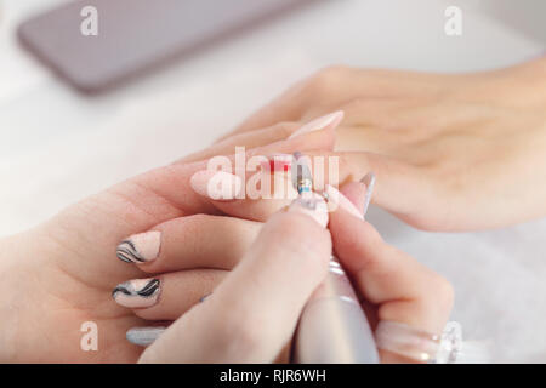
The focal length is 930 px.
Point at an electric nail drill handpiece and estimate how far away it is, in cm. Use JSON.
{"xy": [331, 313], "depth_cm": 30.9}
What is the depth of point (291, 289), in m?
0.296
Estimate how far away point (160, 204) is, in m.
0.440
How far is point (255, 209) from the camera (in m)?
0.402
